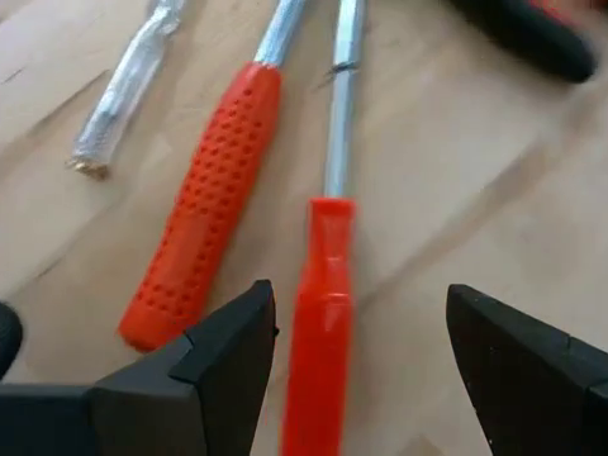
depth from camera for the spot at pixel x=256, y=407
8.9 cm

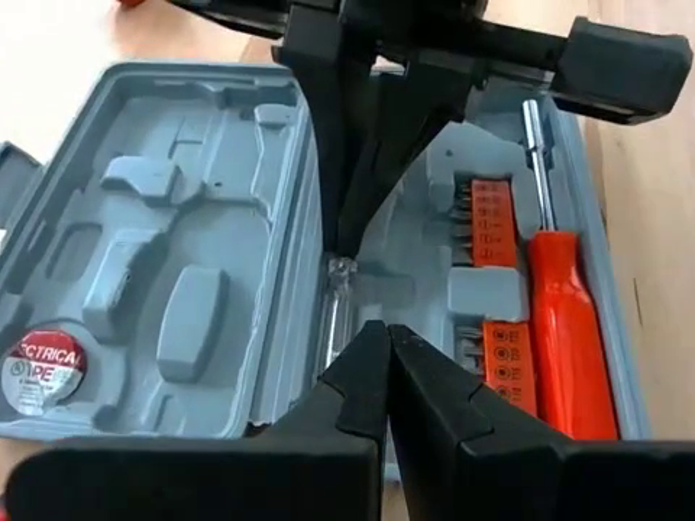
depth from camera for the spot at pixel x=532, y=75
15.3 cm

